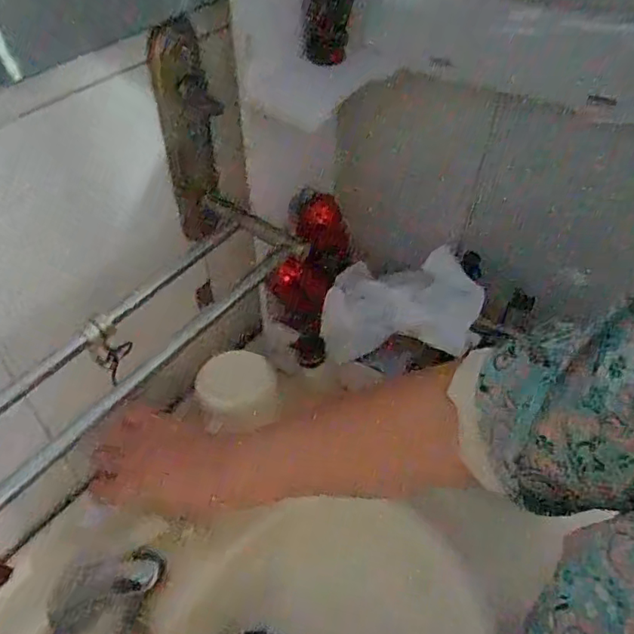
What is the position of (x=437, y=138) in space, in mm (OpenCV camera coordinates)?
(99, -147, 459)

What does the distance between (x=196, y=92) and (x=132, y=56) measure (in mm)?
59

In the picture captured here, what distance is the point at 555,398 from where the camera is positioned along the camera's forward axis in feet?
1.02

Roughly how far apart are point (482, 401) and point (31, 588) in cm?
41.2

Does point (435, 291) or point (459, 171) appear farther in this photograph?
point (435, 291)

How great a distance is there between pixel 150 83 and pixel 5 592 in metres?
0.43

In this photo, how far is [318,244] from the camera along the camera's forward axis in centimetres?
54.7

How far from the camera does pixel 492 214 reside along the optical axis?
1.577 feet

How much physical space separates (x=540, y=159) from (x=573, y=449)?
231 mm

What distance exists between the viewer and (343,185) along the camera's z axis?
52.0 cm

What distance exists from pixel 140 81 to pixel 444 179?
25.9 centimetres

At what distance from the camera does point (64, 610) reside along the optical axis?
42.9 cm

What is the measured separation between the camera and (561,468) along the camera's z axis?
30.6 centimetres

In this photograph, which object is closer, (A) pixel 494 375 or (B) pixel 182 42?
(A) pixel 494 375

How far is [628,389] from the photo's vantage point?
27.1cm

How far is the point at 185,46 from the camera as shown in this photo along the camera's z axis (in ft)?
1.30

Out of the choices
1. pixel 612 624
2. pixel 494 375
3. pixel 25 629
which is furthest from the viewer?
pixel 25 629

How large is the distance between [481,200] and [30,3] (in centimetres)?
56.5

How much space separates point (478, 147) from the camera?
45.3 cm

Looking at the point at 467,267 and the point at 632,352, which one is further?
the point at 467,267

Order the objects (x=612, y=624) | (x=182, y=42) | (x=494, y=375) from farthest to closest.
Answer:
(x=182, y=42), (x=494, y=375), (x=612, y=624)

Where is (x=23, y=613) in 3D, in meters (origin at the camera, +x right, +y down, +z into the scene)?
(-0.247, 0.250, 0.468)

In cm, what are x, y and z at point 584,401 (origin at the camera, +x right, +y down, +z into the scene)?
(14.1, 4.5, 29.4)
